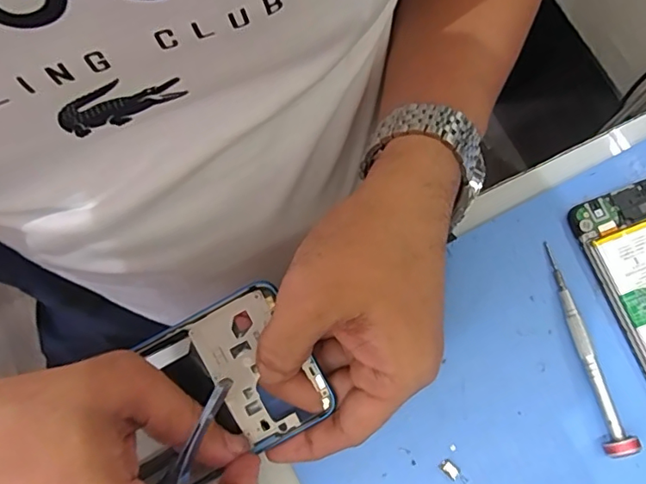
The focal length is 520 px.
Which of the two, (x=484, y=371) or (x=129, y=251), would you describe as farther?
(x=129, y=251)

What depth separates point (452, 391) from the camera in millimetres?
279

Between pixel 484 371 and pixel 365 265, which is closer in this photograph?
pixel 365 265

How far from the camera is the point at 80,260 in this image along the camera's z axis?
31.9 cm

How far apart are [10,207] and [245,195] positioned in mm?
116

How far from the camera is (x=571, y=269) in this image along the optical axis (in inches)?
11.49

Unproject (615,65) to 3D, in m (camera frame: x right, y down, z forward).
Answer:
(0.260, -0.156, 0.449)

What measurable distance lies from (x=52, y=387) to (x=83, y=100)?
118mm

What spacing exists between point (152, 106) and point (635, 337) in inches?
10.83

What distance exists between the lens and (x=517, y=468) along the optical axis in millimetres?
264

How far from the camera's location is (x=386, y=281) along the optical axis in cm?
21.4

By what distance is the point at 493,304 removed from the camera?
0.294m

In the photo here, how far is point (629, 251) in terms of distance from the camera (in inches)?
11.08

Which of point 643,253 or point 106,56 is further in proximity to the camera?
point 643,253

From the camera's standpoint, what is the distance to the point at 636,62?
424 millimetres

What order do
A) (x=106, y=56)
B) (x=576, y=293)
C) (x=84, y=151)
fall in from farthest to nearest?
1. (x=576, y=293)
2. (x=84, y=151)
3. (x=106, y=56)

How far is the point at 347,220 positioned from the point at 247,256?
12.7 centimetres

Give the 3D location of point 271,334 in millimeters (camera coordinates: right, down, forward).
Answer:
(-21, 40, 222)

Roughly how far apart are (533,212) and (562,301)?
5.7 centimetres

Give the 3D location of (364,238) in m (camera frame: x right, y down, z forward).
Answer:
(0.018, -0.001, 0.218)

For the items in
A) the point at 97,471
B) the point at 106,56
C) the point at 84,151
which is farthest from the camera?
the point at 84,151

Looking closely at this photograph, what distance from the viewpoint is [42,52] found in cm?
20.7

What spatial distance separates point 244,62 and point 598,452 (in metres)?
0.266
